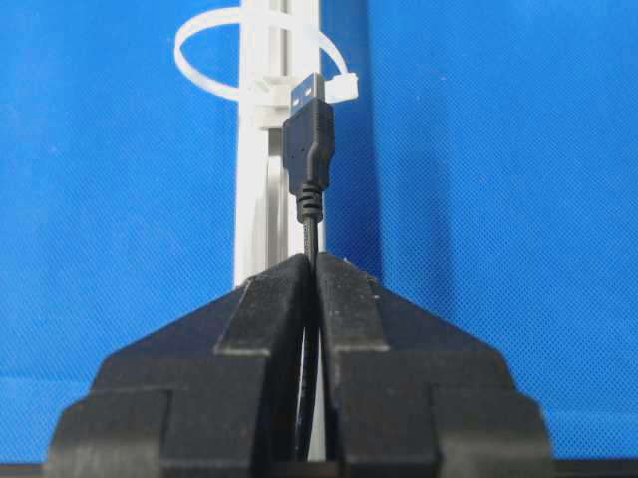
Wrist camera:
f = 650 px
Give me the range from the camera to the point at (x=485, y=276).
roughly 9.3 inches
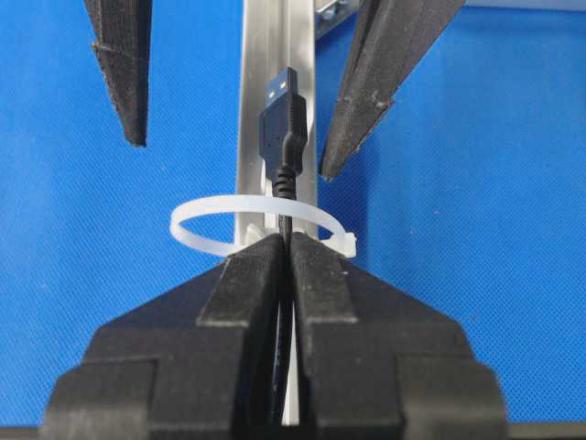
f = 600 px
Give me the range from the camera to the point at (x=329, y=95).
roughly 10.4 inches
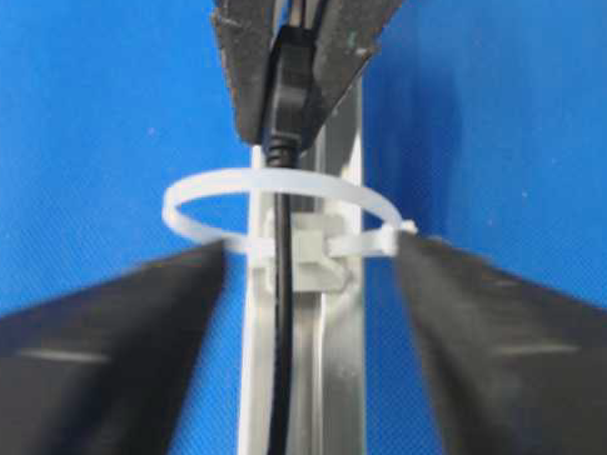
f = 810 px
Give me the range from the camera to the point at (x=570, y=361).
roughly 3.6 inches
